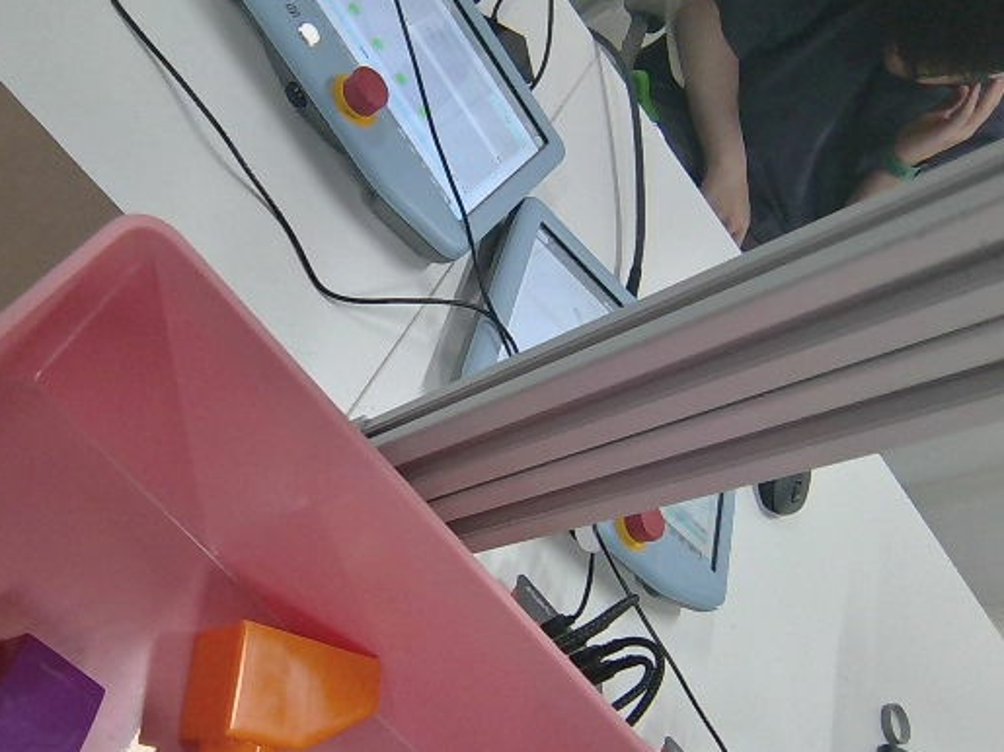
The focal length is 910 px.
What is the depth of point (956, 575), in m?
1.181
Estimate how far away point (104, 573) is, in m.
0.314
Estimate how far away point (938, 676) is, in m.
1.046
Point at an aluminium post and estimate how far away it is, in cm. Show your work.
Position in the image: (693, 378)
Edges: (682, 284), (768, 478)
Apparent span = sqrt((768 - 682)^2 + (478 - 284)^2) = 212 px
Physical span ≈ 6.5 cm
Depth = focal length * physical span / apparent span = 910 * 6.5 / 212 = 27.9 cm
